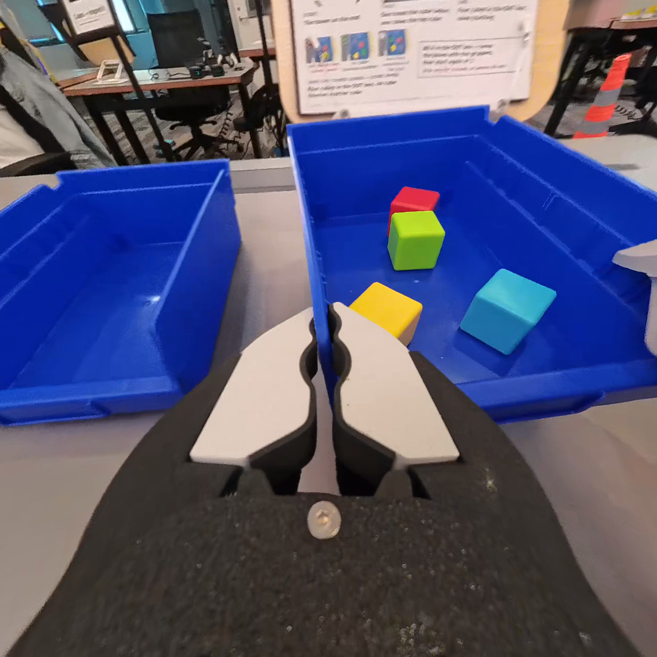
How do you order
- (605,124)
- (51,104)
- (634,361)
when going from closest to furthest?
(634,361) < (51,104) < (605,124)

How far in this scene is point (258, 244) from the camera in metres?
0.400

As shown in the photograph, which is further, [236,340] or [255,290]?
[255,290]

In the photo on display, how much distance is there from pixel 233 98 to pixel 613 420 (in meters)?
3.573

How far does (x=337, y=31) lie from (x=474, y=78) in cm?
17.1

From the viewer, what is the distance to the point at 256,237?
0.413 m

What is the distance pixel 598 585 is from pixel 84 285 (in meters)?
0.535

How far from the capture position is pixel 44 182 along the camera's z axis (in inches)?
24.57

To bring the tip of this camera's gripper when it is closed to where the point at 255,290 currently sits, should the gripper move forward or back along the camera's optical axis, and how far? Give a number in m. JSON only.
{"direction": "forward", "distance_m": 0.191}

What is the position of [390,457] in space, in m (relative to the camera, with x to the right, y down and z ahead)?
(0.014, 0.030, 0.064)

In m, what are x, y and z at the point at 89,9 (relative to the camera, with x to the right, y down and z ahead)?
(-0.745, -0.993, 0.859)

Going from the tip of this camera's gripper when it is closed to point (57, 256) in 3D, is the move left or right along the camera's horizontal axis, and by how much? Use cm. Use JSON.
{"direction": "left", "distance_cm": 30.9}

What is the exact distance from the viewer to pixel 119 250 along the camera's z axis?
40.4cm

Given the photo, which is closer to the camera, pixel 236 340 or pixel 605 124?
pixel 236 340

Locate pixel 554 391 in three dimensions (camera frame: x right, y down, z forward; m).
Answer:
(0.109, 0.031, 0.133)

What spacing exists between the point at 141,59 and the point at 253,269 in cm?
412.0

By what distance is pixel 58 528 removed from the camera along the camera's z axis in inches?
7.27

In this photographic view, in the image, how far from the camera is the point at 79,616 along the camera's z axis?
1.53 inches

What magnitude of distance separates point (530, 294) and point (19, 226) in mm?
479

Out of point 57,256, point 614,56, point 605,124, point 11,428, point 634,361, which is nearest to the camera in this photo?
point 634,361

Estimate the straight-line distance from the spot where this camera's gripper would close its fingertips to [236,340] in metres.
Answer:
0.170

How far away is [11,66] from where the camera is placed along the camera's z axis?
81.5cm

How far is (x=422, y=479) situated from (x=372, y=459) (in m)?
0.012

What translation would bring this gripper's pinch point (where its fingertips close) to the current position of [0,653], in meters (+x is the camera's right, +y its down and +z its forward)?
(-0.176, 0.185, 0.006)

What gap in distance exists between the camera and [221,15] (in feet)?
10.758

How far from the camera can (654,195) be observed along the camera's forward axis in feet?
0.534

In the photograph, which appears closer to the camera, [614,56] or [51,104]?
[51,104]
